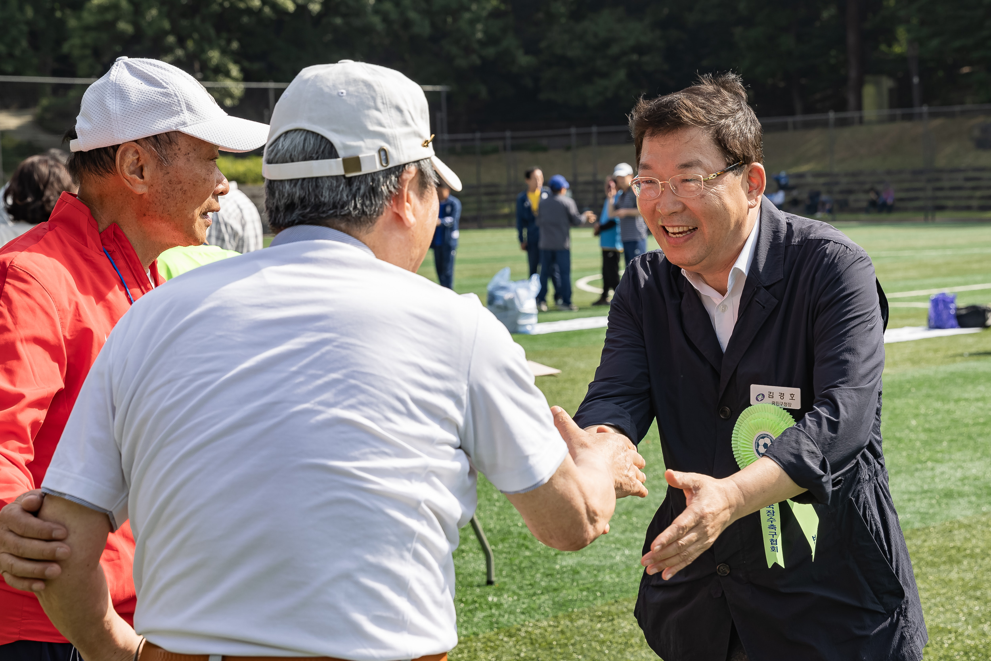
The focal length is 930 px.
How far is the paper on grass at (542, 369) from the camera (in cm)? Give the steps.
Edge pixels: (527, 362), (560, 373)
Physical span: about 29.6 cm
Apparent span = sqrt((560 - 527)^2 + (373 - 362)^2) = 35 px
Depth = focal length * physical span / apparent span = 930 * 29.6 / 35 = 786.5 cm
